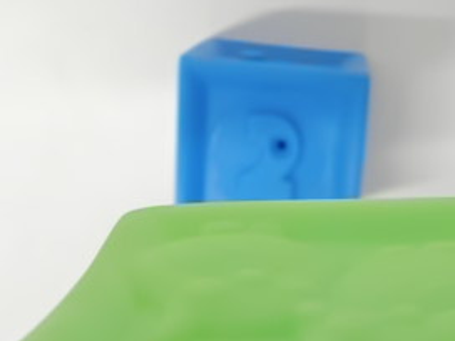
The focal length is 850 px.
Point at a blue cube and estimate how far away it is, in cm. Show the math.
Position in the image: (273, 117)
Edge pixels: (179, 120), (367, 120)
Apparent size = 367 - 179 = 188 px
Real size: about 5.3 cm
Distance = focal length * real size / apparent size = 850 * 5.3 / 188 = 24.0 cm
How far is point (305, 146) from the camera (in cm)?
24.3
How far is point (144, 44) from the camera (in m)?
0.285
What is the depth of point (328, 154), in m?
0.243
